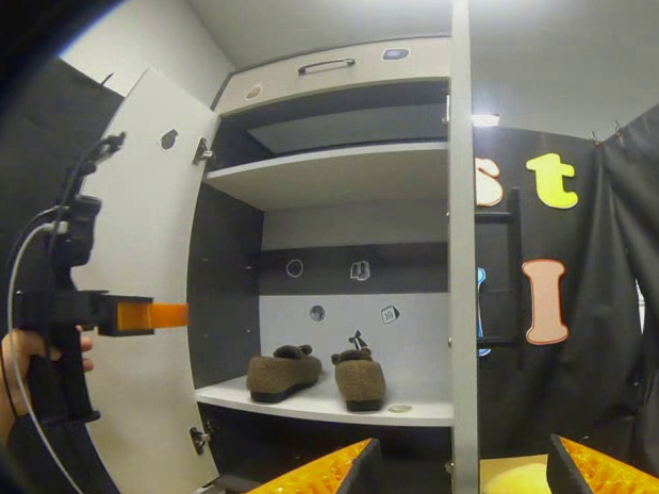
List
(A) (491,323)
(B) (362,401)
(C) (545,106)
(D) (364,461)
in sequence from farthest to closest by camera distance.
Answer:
(C) (545,106)
(A) (491,323)
(B) (362,401)
(D) (364,461)

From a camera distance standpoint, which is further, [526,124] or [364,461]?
[526,124]

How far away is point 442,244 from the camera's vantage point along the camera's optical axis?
703 millimetres

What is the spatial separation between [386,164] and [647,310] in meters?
0.919

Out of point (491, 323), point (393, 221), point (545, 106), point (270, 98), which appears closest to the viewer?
point (270, 98)

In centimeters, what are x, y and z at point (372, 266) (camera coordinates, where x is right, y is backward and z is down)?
(9.5, -75.4, 5.0)

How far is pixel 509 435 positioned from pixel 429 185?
90.6cm

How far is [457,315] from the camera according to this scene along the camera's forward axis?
0.183 meters

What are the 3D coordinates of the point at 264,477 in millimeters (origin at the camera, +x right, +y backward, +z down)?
(-180, -519, 473)

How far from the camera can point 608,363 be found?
0.724m

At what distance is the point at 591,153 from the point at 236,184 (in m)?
1.223

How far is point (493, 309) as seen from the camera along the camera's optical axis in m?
0.898

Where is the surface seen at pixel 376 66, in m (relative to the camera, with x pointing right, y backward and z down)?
(0.046, -0.561, -0.385)

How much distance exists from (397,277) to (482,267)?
377mm

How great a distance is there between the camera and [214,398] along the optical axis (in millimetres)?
532

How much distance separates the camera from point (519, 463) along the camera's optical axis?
0.713 metres

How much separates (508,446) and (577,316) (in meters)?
0.552

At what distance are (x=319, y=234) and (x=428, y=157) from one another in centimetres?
36.6

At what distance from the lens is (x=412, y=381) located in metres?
0.624

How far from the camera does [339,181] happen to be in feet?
2.183

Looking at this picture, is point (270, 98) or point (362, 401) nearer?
point (362, 401)

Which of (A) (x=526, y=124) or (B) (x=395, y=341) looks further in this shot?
(A) (x=526, y=124)

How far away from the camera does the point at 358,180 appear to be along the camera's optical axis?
0.651 m
